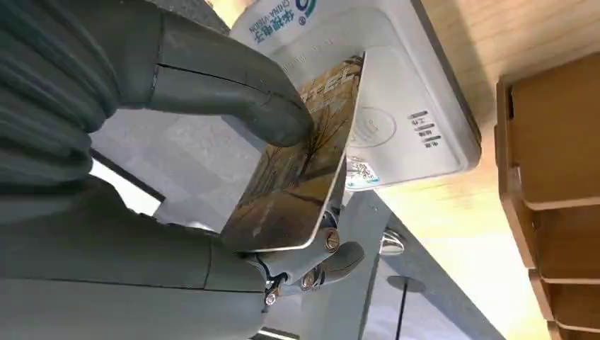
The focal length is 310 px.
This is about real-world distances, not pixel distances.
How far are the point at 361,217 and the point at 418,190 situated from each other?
1176 mm

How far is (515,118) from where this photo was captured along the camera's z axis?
0.129m

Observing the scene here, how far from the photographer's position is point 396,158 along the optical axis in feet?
0.539

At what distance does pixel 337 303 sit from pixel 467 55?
3.813ft

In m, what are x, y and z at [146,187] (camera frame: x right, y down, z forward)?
(-1.289, 0.129, 2.546)

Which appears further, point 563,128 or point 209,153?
point 209,153

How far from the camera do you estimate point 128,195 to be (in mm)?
2463

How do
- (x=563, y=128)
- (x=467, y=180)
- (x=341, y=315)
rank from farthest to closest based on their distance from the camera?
(x=341, y=315) > (x=467, y=180) > (x=563, y=128)

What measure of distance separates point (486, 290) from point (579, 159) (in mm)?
259

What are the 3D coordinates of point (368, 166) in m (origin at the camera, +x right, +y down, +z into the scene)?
(0.040, -0.003, 0.177)

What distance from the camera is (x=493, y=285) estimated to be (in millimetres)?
297

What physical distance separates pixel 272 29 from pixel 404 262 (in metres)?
2.171

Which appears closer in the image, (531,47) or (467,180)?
(531,47)

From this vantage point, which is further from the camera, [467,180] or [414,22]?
[467,180]

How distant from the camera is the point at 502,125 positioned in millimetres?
125

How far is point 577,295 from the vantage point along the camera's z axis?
0.117 metres

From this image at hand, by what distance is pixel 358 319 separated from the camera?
1.205 m

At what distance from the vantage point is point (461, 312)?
2461 mm

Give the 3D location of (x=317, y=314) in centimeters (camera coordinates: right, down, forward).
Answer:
(6.4, 54.0, 115.9)

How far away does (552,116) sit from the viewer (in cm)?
11.8

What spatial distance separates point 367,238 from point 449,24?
4.274ft

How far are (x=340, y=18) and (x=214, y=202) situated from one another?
2.333 metres

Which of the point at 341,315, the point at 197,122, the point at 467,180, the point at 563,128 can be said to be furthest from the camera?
the point at 197,122
